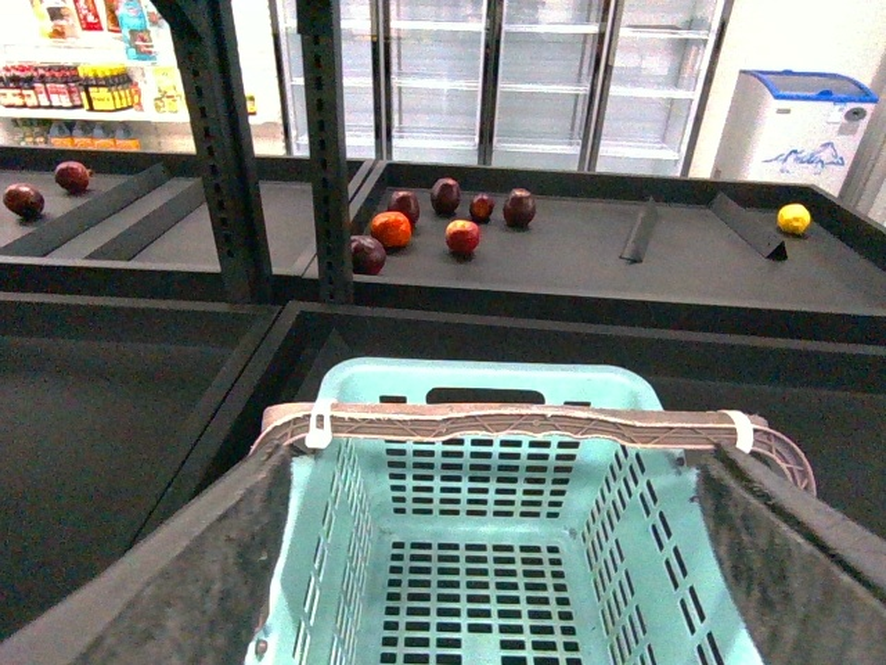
Distance between end-effector fingertips and the basket at (485,381)? Tell me briefly.
Answer:
From the end effector fingertips to the basket at (485,381) it is 39.2 cm.
